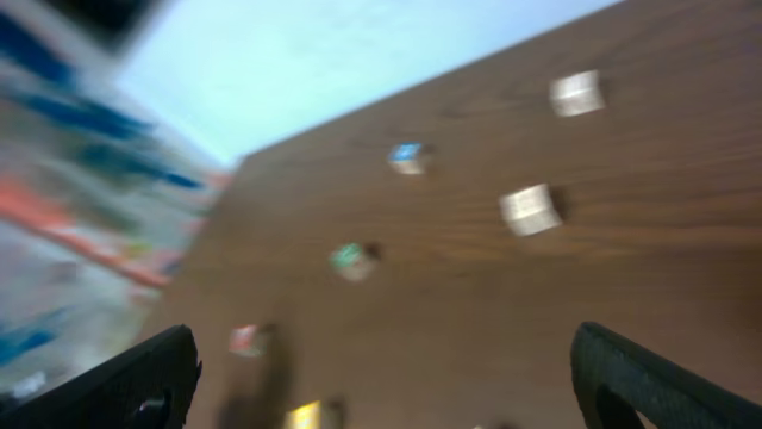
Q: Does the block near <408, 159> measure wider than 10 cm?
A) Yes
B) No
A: B
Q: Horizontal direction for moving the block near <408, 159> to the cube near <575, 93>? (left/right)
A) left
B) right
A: B
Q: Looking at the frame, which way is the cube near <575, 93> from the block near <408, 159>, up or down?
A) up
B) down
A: A
